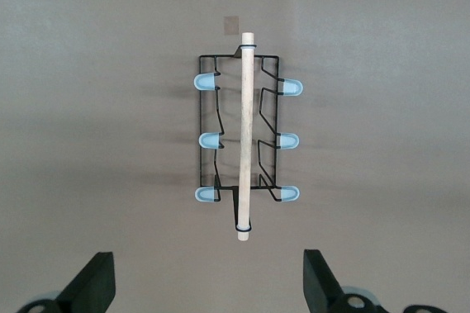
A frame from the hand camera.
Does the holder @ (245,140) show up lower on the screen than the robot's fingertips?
No.
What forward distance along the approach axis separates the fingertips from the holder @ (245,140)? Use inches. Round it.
Roughly 8 inches ahead of the tips.
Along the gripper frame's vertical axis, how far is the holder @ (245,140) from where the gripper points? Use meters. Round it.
Go 0.04 meters up.
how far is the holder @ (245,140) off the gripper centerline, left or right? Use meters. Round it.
0.03 meters to the right, approximately.
